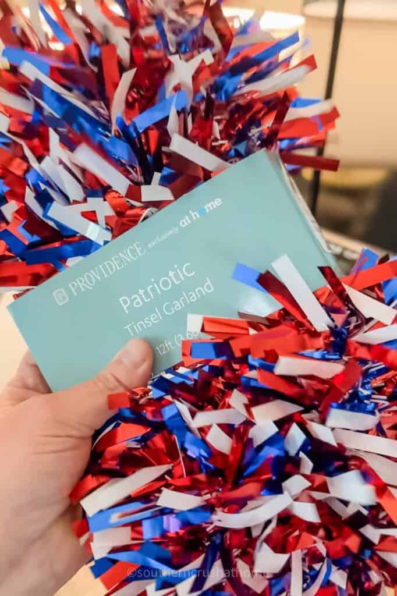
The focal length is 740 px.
[request] Tell me how wide the white foil strip @ (119, 489) is. Tell me briefly.
[reply] 1.0 centimetres wide.
[request] Give me the range from the camera to the teal label card. Tell me briefly.
[reply] Close to 36.6 centimetres.
[request] Size comparison between the white foil strip @ (119, 489) and the teal label card, please. Which is bigger? Tell me briefly.
[reply] The teal label card.
[request] Camera-to-white foil strip @ (119, 489) range? Tell me briefly.
[reply] 36.8 centimetres or so.
